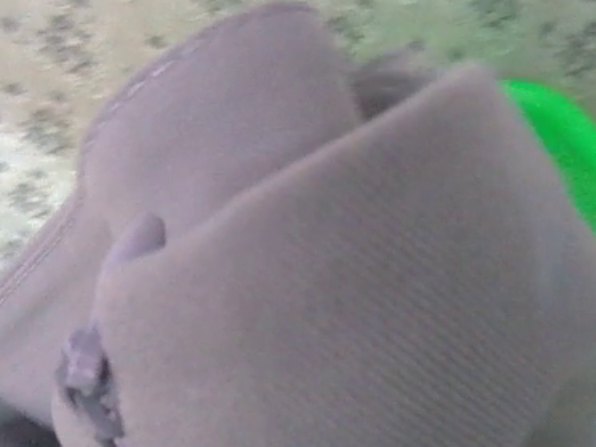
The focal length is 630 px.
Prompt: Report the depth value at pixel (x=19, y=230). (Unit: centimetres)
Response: 56.8 cm.

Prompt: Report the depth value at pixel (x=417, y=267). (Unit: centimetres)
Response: 5.9 cm.

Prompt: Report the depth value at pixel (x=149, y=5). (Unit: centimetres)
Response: 40.6 cm.

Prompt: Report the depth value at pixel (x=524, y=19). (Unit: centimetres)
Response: 44.2 cm.

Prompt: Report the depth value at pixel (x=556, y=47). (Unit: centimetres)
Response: 46.2 cm.

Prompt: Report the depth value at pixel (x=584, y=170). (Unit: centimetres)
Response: 41.8 cm.

